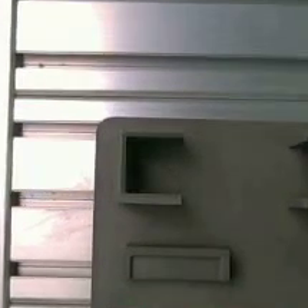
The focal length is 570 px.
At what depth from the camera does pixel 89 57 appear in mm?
332

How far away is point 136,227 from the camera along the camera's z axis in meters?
0.32

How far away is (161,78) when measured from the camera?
13.01 inches

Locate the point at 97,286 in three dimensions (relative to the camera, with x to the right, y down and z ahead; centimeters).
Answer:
(-3.1, 7.3, 31.5)

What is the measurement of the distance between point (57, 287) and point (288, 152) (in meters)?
0.15

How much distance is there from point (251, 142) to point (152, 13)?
94mm

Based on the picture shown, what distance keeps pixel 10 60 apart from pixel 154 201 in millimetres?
124

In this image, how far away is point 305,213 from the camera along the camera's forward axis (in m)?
0.32

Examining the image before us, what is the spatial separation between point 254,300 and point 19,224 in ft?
0.46

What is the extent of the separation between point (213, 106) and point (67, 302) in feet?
0.46

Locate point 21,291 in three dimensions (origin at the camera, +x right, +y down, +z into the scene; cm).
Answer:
(-7.5, 7.9, 32.4)

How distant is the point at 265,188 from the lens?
0.32 metres

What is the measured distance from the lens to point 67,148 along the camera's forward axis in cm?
32.8

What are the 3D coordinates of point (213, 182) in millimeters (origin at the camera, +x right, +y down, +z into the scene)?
(34, 16, 318)

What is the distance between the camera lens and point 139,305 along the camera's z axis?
0.31 meters

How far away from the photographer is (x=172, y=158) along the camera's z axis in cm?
31.9

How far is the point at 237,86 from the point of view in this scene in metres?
0.33

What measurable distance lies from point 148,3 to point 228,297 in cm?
17.4
